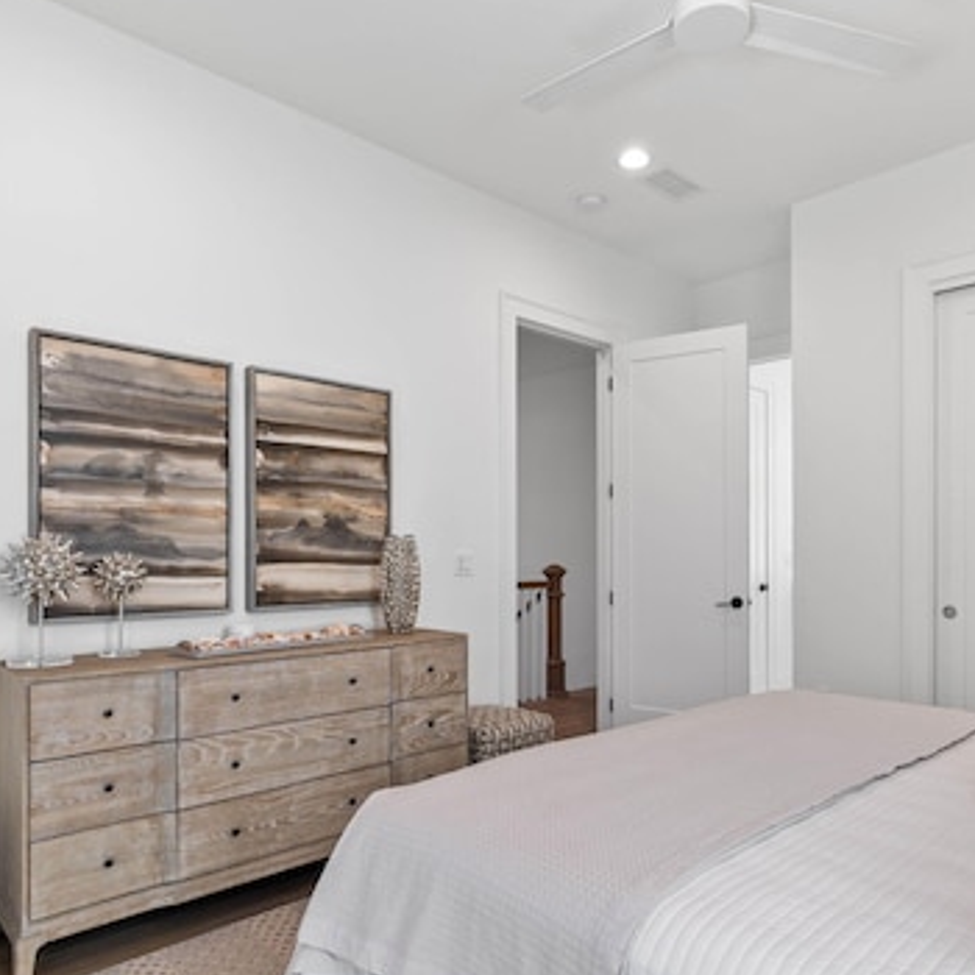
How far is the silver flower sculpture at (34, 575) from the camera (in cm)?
231.4
